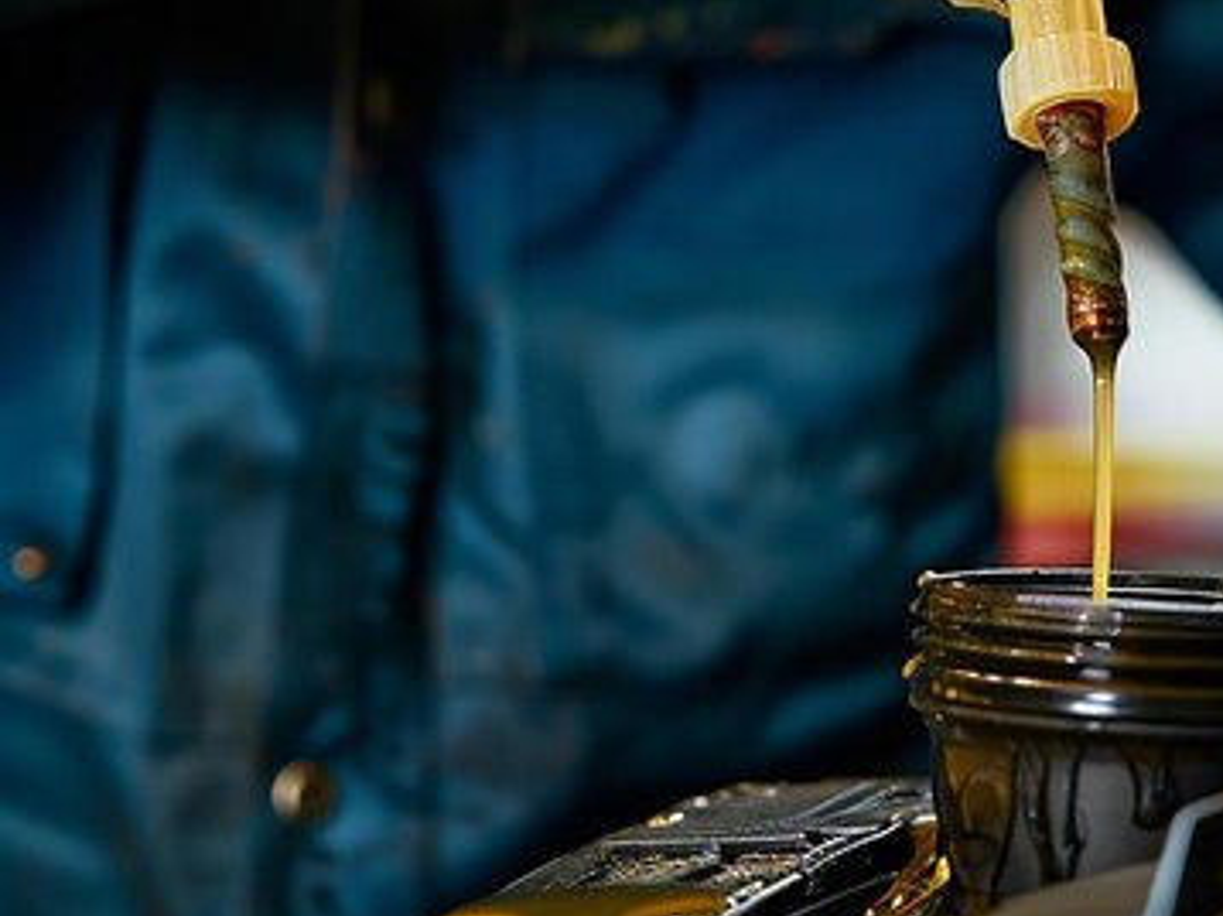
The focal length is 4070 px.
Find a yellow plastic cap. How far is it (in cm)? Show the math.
Position in the image: (1067, 80)
Edge pixels: (999, 87), (1135, 73)
Size in pixels = sqrt((1135 - 999)^2 + (87 - 73)^2) = 137 px
Physical size: about 2.9 cm
Depth = focal length * physical size / size in pixels = 4070 * 2.9 / 137 = 86.2 cm
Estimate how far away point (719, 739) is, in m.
1.161
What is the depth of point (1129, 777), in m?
0.759
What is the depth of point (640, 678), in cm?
114.7
